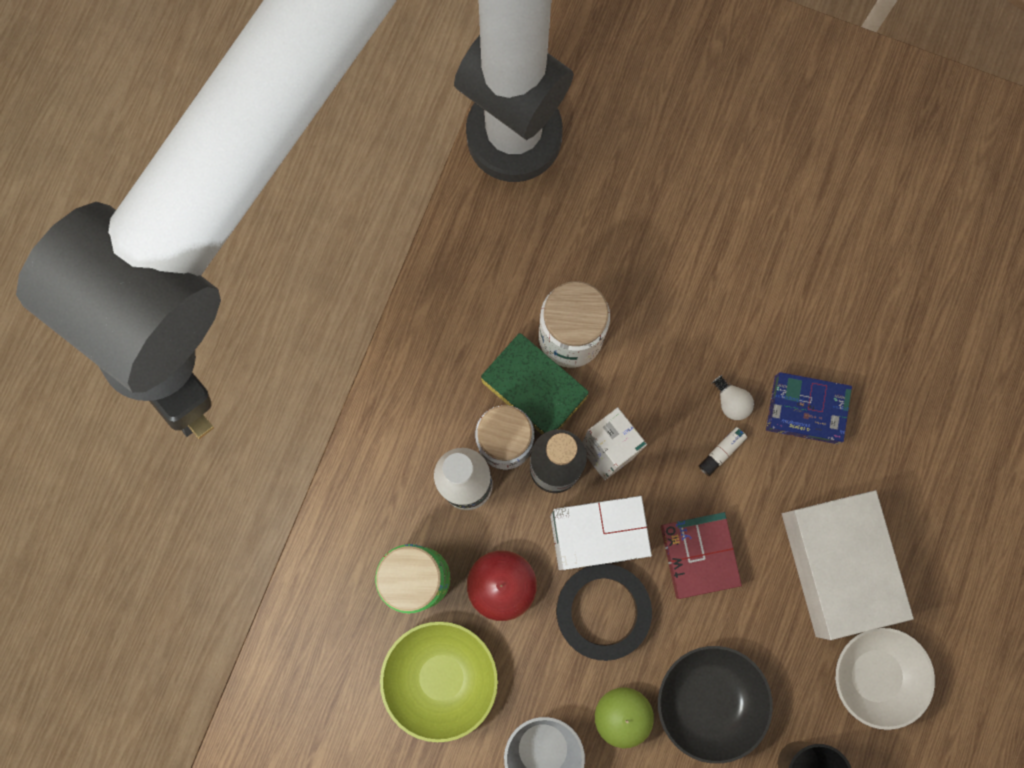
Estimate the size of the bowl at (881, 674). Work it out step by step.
True size ≈ 11.0 cm
Opposite edges: (849, 642), (921, 714)
Apparent size = √((921 - 849)² + (714 - 642)²) = 102 px
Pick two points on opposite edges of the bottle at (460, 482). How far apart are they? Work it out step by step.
True size ≈ 5.8 cm
Opposite edges: (445, 498), (483, 459)
Apparent size = √((483 - 445)² + (498 - 459)²) = 54 px
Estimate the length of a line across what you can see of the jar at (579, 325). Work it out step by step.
True size ≈ 7.3 cm
Opposite edges: (541, 313), (605, 334)
Apparent size = √((605 - 541)² + (334 - 313)²) = 67 px
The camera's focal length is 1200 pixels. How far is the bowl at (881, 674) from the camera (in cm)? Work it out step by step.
Depth = focal length × true size / apparent size = 1200 × 11.0 / 102 = 129.4 cm
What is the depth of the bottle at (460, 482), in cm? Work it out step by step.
Depth = focal length × true size / apparent size = 1200 × 5.8 / 54 = 128.9 cm
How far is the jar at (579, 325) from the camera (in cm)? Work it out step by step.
Depth = focal length × true size / apparent size = 1200 × 7.3 / 67 = 130.7 cm
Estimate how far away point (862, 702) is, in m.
1.380
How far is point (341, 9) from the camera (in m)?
0.773
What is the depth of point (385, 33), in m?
2.274
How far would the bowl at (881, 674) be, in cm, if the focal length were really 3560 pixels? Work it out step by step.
Depth = focal length × true size / apparent size = 3560 × 11.0 / 102 = 383.9 cm
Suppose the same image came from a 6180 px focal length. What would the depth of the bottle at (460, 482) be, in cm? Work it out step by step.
Depth = focal length × true size / apparent size = 6180 × 5.8 / 54 = 663.8 cm
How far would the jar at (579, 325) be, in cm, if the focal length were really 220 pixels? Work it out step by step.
Depth = focal length × true size / apparent size = 220 × 7.3 / 67 = 24.0 cm
